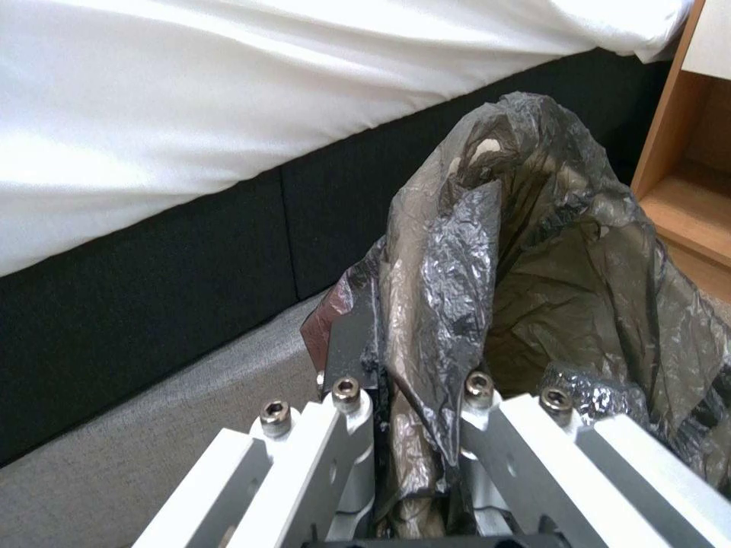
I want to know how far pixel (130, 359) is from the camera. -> 15.4 inches
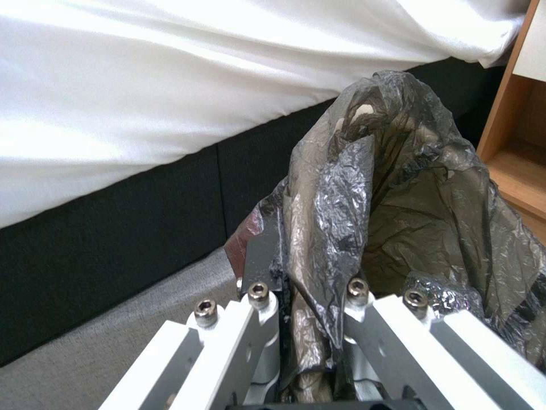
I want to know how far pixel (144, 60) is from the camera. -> 11.3 inches
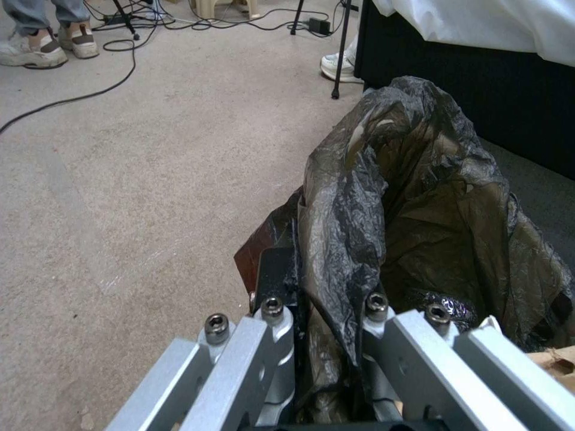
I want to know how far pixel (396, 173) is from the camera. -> 7.1 inches
